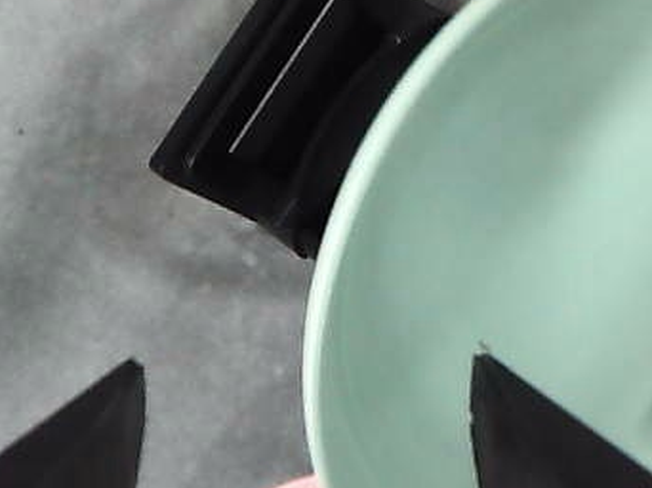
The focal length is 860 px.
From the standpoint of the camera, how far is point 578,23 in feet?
0.670

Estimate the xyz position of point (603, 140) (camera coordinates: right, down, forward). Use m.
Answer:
(0.073, -0.027, 0.226)

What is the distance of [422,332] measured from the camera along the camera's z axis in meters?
0.218

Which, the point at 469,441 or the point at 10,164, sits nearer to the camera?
the point at 469,441

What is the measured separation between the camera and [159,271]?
1.306 ft

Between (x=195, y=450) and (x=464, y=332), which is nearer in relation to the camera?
(x=464, y=332)

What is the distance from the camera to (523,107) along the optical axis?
0.208 meters

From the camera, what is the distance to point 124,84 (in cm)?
42.7

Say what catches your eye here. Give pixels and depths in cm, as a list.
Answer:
- green plate (612, 243): 24.1 cm

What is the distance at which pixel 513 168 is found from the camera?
0.215 m

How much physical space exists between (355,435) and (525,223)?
0.070 metres

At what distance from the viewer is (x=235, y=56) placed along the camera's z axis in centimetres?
30.1

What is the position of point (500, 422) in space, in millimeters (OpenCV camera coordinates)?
(21, 21, 105)

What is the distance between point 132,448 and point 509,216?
0.435 ft

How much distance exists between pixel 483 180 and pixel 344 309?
50 millimetres

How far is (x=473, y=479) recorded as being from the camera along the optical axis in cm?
23.9

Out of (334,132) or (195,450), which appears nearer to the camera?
(334,132)
